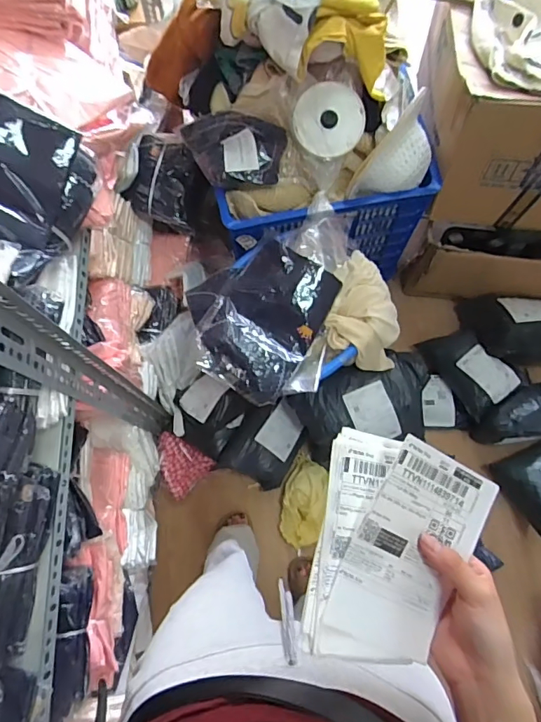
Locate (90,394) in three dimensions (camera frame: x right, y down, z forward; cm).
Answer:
(-29.1, 5.4, 76.1)

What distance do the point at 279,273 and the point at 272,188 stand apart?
0.215 m

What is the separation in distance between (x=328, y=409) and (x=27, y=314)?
0.741 meters

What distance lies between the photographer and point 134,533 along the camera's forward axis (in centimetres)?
101.5

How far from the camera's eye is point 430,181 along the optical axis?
1.058m

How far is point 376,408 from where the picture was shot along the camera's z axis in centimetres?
109.9

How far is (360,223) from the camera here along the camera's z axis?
44.77 inches

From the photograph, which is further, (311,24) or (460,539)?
(311,24)

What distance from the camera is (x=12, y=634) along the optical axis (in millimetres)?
565

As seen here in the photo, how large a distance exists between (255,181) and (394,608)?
0.883m

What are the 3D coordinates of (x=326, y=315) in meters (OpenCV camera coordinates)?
(0.120, -0.099, 1.015)

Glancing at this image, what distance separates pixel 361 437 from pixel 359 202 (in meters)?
0.794

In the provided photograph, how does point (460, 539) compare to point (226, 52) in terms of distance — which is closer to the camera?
point (460, 539)

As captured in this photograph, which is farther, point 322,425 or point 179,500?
point 179,500

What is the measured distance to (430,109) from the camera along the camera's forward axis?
3.594 ft

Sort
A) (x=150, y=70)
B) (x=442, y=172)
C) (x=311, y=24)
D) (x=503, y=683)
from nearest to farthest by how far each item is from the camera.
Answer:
1. (x=503, y=683)
2. (x=311, y=24)
3. (x=442, y=172)
4. (x=150, y=70)

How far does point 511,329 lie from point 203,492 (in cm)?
90.2

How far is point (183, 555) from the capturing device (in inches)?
47.32

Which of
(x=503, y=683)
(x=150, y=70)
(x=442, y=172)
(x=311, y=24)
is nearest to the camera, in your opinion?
(x=503, y=683)

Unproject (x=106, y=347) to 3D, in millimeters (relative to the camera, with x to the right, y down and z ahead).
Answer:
(-304, -25, 872)

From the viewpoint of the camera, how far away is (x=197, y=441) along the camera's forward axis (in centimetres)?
125.8

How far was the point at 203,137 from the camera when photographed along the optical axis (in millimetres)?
1032

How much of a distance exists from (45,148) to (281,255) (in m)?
0.529
